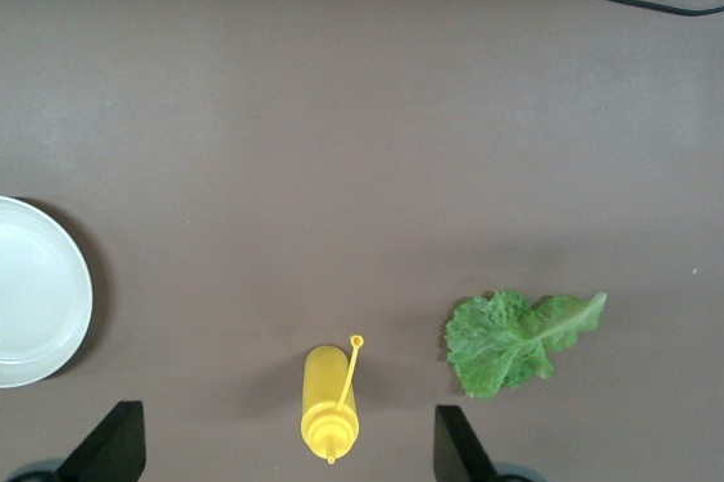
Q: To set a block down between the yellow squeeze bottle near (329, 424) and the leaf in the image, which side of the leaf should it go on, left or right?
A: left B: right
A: A
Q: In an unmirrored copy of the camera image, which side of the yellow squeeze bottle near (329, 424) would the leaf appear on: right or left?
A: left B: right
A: B
